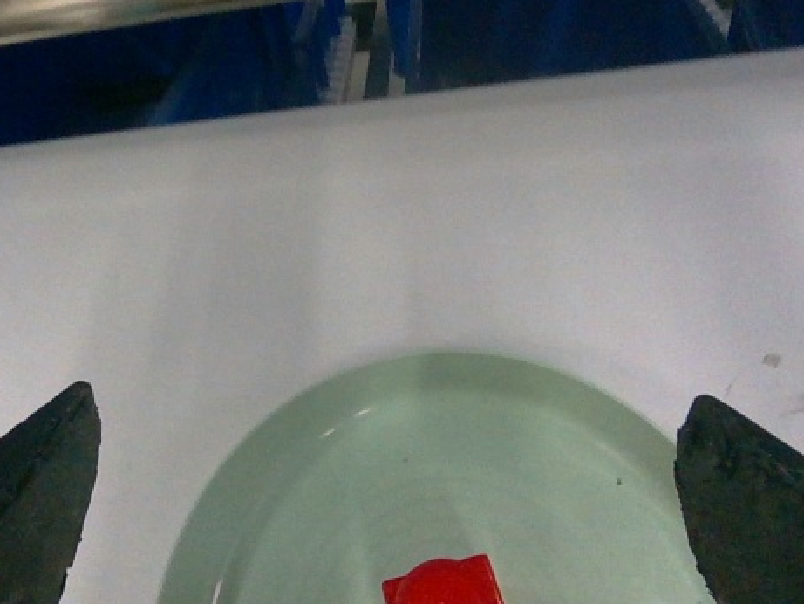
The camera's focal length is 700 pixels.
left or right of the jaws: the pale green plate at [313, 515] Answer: Hmm, left.
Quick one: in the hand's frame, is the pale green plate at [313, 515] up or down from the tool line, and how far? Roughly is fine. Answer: You'd move 0.14 m down.
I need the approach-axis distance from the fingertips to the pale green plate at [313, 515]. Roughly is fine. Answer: 0.09 m forward.
